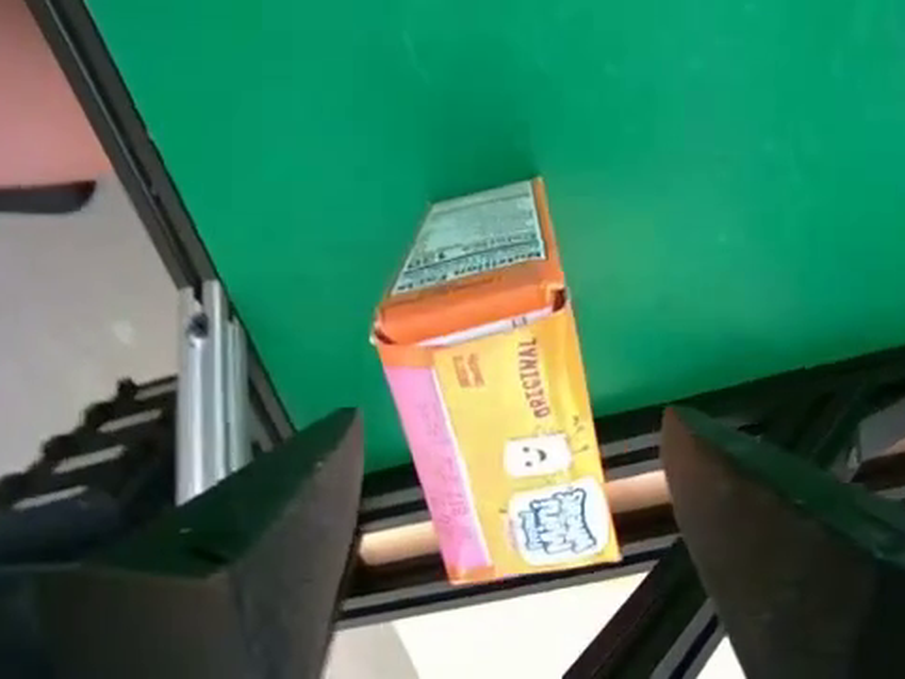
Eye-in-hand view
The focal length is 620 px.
Query: how much to nudge the hand left or right for the orange cereal box located at column 493, row 425
Result: 0.006 m left.
Query: How much further along its pointing direction must the tool tip go to reach the level of the orange cereal box located at column 493, row 425?
Result: 0.017 m.
